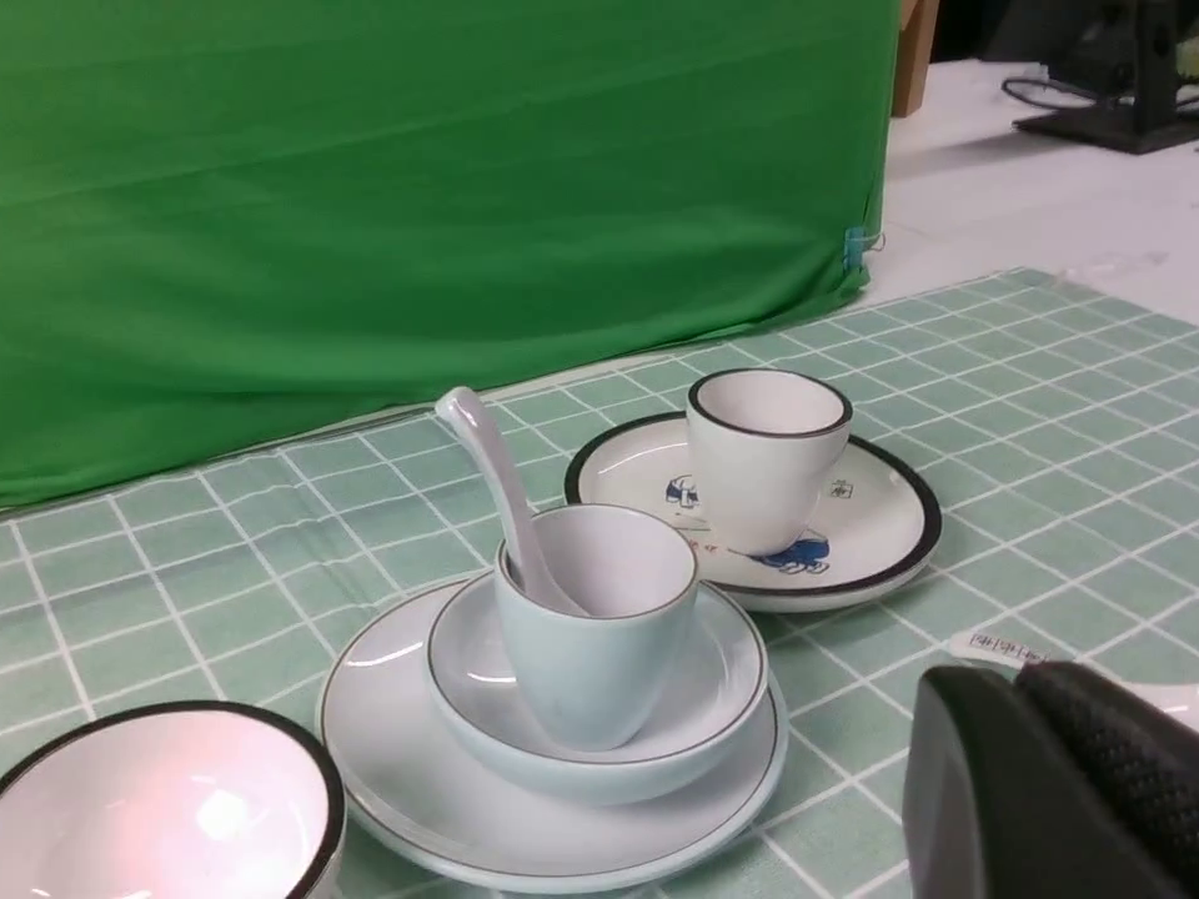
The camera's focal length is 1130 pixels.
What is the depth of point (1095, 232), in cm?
107.0
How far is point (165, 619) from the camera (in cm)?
51.3
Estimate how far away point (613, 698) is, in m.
0.402
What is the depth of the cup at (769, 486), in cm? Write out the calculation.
Actual size ≈ 9.2 cm
Opposite edges: (769, 370), (769, 553)
Size in the image = 553 − 370 = 183 px
Depth = focal length × actual size ÷ size in the image = 1130 × 9.2 ÷ 183 = 56.8 cm
